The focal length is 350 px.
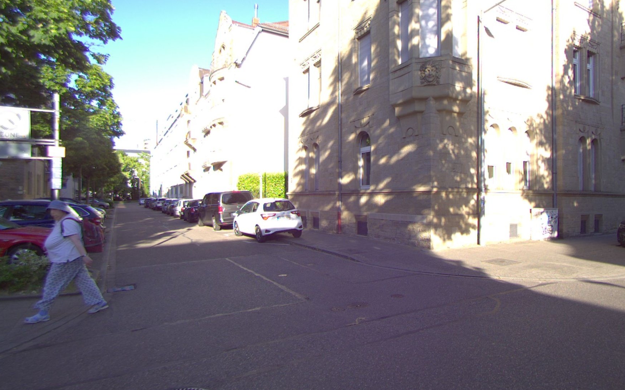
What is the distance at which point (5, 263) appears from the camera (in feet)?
21.7

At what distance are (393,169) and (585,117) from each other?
30.1ft

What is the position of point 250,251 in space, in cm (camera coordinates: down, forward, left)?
(159, 1043, 182)

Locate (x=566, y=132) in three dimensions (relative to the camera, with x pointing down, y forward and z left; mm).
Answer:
(-2295, 13294, -9776)

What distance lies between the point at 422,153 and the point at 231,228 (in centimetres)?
985

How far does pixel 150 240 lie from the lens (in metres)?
13.5

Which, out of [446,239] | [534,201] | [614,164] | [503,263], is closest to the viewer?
[503,263]

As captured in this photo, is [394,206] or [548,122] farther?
[548,122]

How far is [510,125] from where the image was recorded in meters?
12.2

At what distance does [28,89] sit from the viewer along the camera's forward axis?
16331mm

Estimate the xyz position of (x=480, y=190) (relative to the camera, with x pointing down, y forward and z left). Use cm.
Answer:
(-13, 1086, -522)

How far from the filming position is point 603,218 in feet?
48.0

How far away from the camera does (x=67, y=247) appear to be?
4.98 metres

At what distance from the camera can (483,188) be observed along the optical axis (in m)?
11.3

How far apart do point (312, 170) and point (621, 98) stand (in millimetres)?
14424

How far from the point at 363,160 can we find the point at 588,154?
9.68 meters

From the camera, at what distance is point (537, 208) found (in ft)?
39.9

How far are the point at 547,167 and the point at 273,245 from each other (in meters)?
10.6

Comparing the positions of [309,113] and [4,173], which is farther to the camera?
[4,173]

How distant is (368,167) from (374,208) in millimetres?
1428

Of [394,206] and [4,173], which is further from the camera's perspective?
[4,173]

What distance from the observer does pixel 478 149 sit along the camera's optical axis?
10793mm

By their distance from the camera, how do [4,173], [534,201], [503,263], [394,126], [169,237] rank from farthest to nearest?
[4,173]
[169,237]
[534,201]
[394,126]
[503,263]
